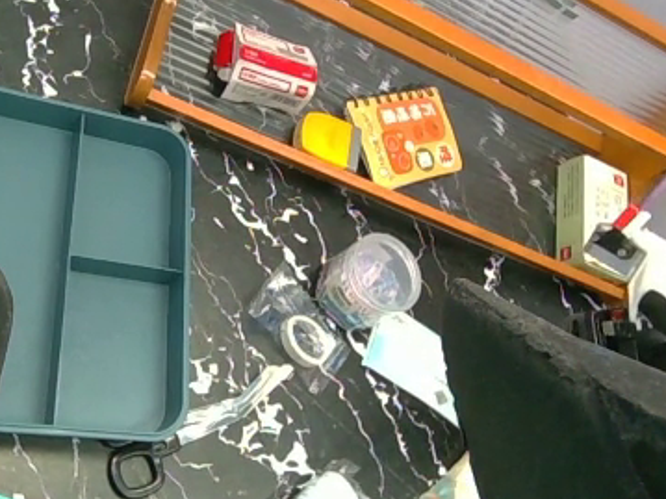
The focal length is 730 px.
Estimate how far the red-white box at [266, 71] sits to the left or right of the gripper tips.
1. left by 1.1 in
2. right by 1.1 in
2.
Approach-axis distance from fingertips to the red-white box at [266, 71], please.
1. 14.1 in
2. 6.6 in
1.
